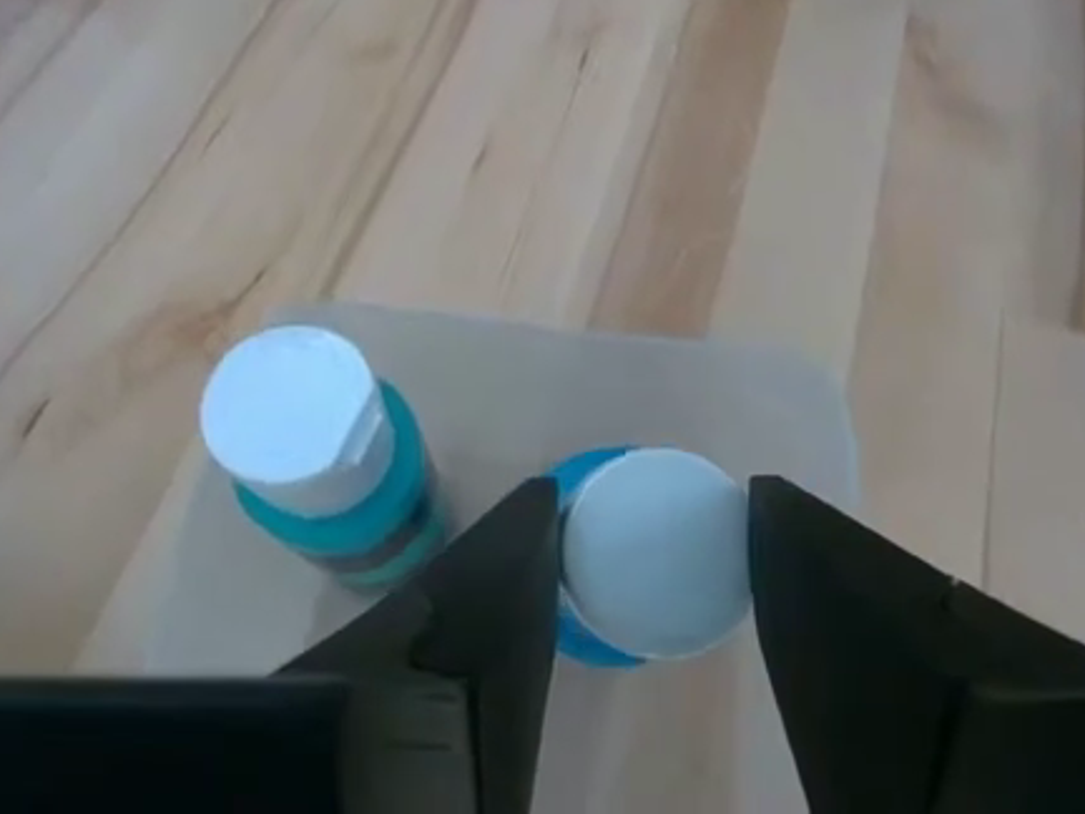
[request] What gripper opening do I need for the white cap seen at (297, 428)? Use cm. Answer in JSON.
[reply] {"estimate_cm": 2.5}
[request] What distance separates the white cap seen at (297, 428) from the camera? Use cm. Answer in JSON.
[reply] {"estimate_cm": 12.1}
